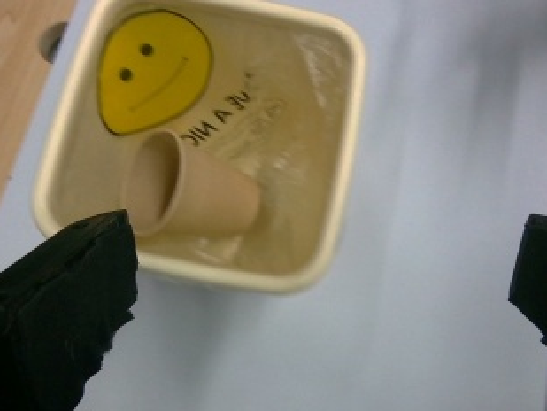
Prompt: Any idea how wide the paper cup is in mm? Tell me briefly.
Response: Approximately 57 mm.

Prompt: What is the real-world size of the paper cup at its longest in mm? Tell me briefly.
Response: Around 92 mm long.

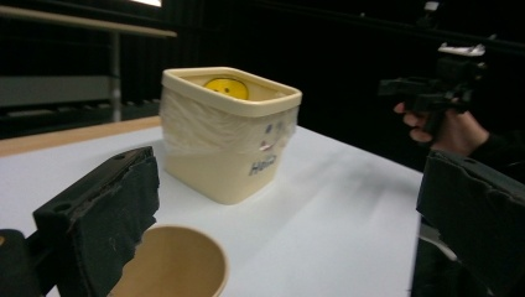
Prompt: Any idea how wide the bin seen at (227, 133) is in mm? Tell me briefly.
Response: Approximately 182 mm.

